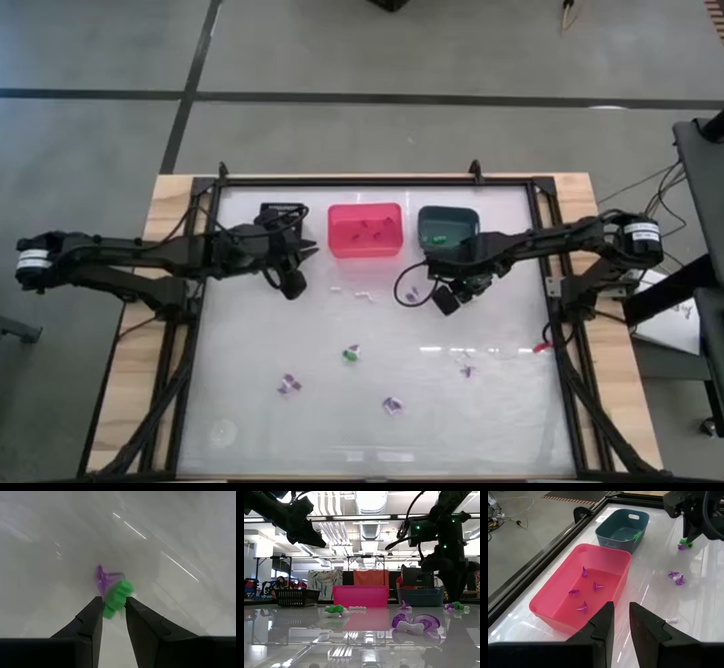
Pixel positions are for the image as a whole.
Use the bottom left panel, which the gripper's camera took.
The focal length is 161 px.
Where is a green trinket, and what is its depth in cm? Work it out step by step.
Location: (115, 600)
Edge pixels: (104, 616), (126, 580)
Size in pixels = √((126 - 104)² + (616 - 580)²) = 42 px
Real size ≈ 3.3 cm
Depth = focal length · real size / size in pixels = 161 · 3.3 / 42 = 12.6 cm
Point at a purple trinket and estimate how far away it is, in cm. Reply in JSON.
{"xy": [103, 577], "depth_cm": 12.5}
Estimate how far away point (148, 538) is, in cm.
11.9
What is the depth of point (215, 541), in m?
0.123
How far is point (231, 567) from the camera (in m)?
0.131
